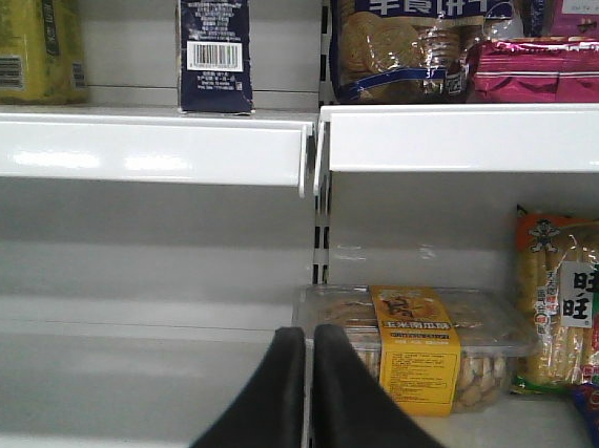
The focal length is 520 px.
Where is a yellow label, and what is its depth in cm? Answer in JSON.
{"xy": [417, 346], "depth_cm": 48.0}
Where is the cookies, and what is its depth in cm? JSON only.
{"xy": [215, 58], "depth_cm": 29.6}
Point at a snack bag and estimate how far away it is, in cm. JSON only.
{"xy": [575, 304], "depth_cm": 55.4}
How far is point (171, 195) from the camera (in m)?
0.62
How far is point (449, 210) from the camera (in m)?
0.61
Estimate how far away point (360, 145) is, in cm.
24.1
